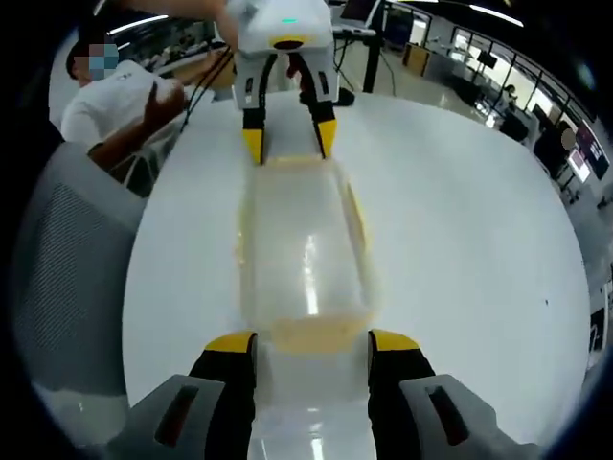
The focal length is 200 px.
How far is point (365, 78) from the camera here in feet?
1.650

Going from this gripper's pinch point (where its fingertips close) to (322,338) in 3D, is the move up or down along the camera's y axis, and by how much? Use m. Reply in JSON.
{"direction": "down", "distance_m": 0.024}

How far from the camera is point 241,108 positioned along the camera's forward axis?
16.9 centimetres

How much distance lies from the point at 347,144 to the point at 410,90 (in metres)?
3.294

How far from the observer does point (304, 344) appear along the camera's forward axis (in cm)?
14.2

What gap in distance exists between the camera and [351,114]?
296mm

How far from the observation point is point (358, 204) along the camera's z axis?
20.4cm

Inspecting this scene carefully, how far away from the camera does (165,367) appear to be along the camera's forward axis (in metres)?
0.122

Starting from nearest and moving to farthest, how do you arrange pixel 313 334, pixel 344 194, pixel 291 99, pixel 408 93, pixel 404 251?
1. pixel 313 334
2. pixel 404 251
3. pixel 344 194
4. pixel 291 99
5. pixel 408 93

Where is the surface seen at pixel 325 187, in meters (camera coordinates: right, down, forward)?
(0.017, -0.053, 0.214)

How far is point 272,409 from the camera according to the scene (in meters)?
0.115

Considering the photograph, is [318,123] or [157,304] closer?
[157,304]

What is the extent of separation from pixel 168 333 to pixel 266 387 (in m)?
0.102

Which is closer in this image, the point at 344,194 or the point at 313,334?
the point at 313,334

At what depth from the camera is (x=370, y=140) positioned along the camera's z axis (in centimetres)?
26.1

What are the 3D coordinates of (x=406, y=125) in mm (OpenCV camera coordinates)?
(174, -200, 294)

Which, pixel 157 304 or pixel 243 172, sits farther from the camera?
pixel 243 172

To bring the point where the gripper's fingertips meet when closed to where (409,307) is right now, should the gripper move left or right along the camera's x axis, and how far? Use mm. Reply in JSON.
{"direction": "right", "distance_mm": 76}

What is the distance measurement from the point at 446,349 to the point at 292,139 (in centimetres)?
30.5

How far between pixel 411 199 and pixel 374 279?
108mm

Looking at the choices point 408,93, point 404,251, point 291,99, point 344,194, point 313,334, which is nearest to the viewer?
point 313,334

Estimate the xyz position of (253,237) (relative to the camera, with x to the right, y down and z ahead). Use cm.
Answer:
(-5.2, 0.0, 18.5)

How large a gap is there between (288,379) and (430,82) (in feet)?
15.838

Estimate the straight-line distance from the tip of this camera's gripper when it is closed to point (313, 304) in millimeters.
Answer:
31

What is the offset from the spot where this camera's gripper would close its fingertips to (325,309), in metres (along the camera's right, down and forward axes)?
(0.001, 0.003, 0.028)

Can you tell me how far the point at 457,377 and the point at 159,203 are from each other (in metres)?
0.386

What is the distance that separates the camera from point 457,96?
8.369 ft
